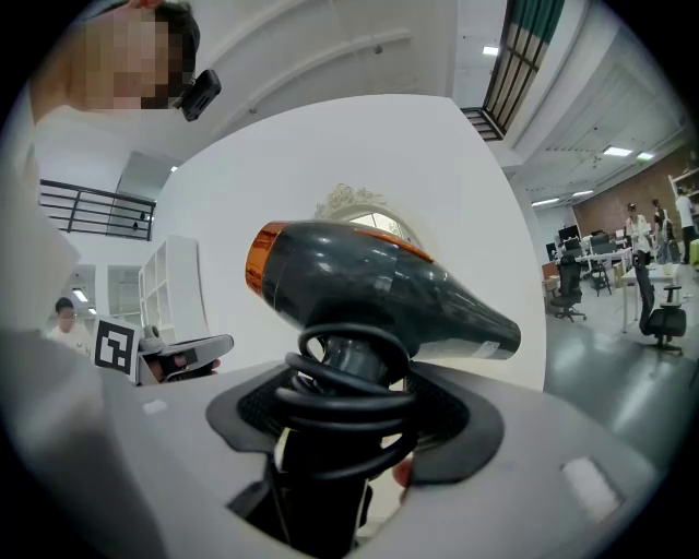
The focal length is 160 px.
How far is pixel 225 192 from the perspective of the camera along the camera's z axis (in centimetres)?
89.9

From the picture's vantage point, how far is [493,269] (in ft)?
1.542

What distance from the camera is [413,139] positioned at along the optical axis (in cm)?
54.7

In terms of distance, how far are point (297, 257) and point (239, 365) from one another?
1.162m

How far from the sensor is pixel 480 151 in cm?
48.6

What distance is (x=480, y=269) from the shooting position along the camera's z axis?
47.9 cm

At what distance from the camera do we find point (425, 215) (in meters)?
0.522

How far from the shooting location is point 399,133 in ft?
1.848

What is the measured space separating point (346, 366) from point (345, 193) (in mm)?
593

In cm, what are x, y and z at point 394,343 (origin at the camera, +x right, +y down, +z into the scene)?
(2.3, 3.4, 8.1)

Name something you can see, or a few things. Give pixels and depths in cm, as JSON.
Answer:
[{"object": "hair dryer", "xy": [370, 285], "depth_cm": 7.8}]

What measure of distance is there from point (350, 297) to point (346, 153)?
2.512 ft

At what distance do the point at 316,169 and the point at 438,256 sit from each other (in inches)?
24.18

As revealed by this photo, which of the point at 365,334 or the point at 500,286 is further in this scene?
the point at 500,286

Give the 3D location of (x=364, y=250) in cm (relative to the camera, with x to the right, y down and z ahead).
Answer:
(0.7, -1.4, 8.3)

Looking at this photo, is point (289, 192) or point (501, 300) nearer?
point (501, 300)

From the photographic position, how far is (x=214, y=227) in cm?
93.7

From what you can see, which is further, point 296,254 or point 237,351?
point 237,351
